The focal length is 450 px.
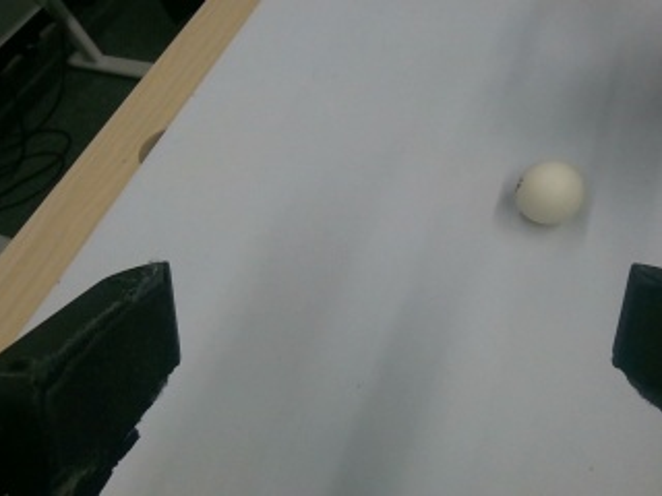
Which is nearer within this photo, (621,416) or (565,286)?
(621,416)

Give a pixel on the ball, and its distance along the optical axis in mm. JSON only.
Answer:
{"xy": [551, 191], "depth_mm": 260}

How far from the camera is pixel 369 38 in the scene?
413 mm

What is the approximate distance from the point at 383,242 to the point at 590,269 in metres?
0.131

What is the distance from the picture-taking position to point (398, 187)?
327 mm

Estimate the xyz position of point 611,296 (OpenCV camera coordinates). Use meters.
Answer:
(0.167, 0.029, 0.257)

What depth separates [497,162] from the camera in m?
0.319

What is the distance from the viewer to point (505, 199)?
11.96 inches

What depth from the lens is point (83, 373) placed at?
62 millimetres

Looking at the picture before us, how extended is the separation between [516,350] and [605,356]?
1.88 inches

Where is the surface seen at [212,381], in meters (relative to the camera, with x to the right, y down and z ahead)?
(-0.074, 0.084, 0.286)

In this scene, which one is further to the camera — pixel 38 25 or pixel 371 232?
pixel 38 25

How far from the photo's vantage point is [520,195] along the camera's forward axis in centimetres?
27.3

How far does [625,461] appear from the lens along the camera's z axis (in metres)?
0.217

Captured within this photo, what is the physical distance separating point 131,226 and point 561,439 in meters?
0.331

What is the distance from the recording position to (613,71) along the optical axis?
33.6cm

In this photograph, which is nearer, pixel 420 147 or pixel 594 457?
pixel 594 457

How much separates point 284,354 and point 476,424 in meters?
0.121
